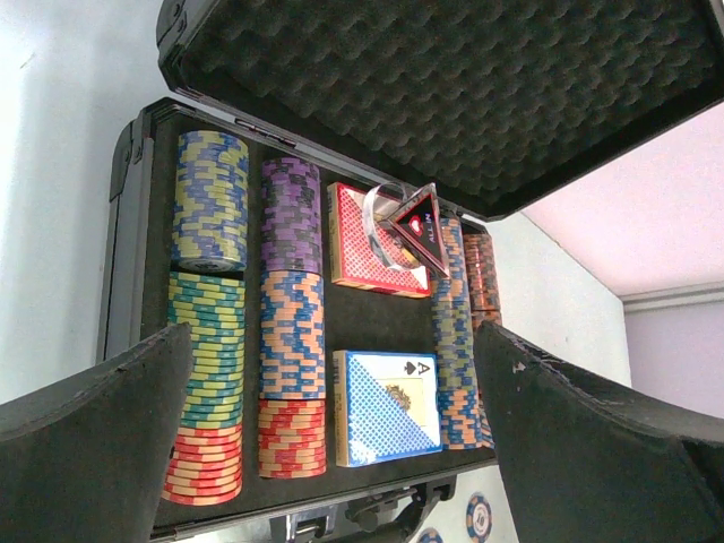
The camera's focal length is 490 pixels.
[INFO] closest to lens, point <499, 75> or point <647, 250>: point <499, 75>
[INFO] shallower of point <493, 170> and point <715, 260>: point <493, 170>
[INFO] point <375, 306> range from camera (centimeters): 32.3
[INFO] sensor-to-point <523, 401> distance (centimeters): 11.2
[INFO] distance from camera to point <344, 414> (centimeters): 27.4
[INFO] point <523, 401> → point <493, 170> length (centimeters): 33.2
